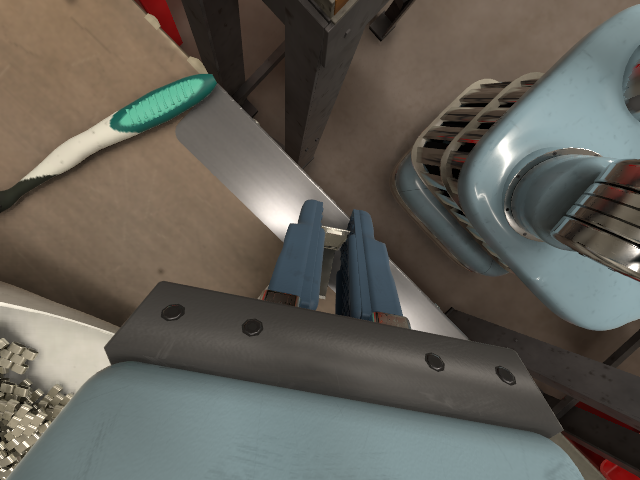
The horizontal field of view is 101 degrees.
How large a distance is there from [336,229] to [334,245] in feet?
0.111

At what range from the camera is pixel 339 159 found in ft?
2.987

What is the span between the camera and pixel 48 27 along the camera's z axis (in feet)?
0.531

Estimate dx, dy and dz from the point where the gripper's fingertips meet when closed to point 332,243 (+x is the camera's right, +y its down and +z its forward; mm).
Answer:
(0, 10, 10)

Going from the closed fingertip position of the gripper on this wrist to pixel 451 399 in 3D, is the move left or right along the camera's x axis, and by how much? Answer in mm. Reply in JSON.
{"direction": "right", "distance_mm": 20}

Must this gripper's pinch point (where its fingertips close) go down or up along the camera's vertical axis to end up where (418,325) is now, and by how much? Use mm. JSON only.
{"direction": "down", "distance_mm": 69}

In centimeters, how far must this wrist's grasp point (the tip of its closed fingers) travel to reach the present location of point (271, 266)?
5.6

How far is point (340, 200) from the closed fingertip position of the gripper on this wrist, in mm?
785

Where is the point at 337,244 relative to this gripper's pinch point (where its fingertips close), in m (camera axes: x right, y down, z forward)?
(0.004, 0.011, 0.010)

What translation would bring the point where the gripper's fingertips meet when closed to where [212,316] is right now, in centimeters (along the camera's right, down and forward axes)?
(-3.2, 2.5, -9.3)

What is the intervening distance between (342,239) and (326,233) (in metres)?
0.011

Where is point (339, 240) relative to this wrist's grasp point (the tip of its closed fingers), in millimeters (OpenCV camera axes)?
(4, 8, 1)

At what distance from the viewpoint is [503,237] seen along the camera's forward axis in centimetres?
48.9

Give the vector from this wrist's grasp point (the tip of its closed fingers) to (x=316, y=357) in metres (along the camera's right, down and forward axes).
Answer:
(-0.008, 0.033, -0.096)

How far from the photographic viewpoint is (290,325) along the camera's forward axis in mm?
62

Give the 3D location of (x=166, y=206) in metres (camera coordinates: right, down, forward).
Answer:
(-0.102, -0.022, 0.175)

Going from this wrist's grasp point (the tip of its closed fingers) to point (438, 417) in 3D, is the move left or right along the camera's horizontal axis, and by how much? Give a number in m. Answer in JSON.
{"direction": "right", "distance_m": 0.016}

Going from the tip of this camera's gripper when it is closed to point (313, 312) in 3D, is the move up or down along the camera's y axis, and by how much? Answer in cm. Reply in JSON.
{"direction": "down", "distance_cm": 2.6}

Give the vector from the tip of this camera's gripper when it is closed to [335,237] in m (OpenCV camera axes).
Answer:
(0.001, 0.007, -0.004)
